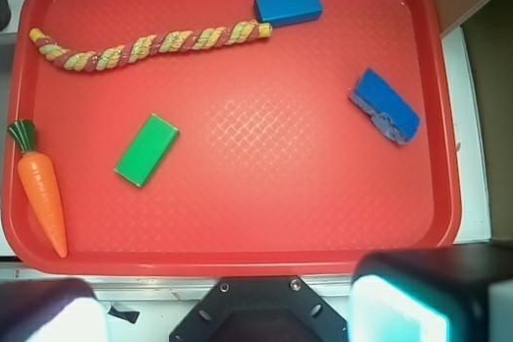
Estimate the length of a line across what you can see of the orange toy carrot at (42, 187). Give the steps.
Real span: about 12.4 cm
Edge pixels: (17, 121), (67, 252)
Span in the image = sqrt((67 - 17)^2 + (252 - 121)^2) = 140 px
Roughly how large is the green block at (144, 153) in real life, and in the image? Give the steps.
Real span: about 6.2 cm
Edge pixels: (126, 180), (166, 122)
Span in the image = sqrt((166 - 126)^2 + (180 - 122)^2) = 70 px
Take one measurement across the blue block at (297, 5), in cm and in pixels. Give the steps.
Real span: about 6.4 cm
Edge pixels: (257, 12), (321, 1)
Span in the image = sqrt((321 - 257)^2 + (12 - 1)^2) = 65 px
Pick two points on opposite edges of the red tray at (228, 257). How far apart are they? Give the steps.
Real span: about 41.0 cm
Edge pixels: (8, 117), (450, 117)
Span in the image = 450 - 8 = 442 px
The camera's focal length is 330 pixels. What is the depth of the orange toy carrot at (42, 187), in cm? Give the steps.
Distance = focal length * real span / span in the image = 330 * 12.4 / 140 = 29.2 cm
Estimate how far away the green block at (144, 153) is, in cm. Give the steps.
Distance = focal length * real span / span in the image = 330 * 6.2 / 70 = 29.2 cm
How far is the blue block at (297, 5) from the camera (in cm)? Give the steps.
Distance = focal length * real span / span in the image = 330 * 6.4 / 65 = 32.5 cm
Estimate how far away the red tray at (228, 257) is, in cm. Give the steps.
Distance = focal length * real span / span in the image = 330 * 41.0 / 442 = 30.6 cm
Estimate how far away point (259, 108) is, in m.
0.305
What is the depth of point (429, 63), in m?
0.306
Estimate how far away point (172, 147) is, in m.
0.298
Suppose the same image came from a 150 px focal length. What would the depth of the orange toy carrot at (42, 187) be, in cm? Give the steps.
Distance = focal length * real span / span in the image = 150 * 12.4 / 140 = 13.3 cm
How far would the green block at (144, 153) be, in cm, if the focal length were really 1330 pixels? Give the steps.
Distance = focal length * real span / span in the image = 1330 * 6.2 / 70 = 117.8 cm
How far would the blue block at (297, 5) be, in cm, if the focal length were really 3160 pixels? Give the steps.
Distance = focal length * real span / span in the image = 3160 * 6.4 / 65 = 311.1 cm
